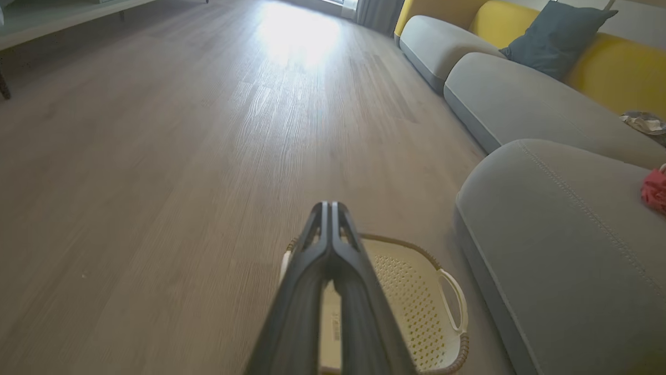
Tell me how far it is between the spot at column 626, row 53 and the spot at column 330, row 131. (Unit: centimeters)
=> 148 cm
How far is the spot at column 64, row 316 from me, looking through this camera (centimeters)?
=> 43 cm
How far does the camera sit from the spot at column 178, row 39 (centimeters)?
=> 140 cm
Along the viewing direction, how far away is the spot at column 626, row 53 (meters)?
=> 1.17 m
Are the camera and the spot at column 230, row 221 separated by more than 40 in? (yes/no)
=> no
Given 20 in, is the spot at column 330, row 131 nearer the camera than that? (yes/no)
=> no
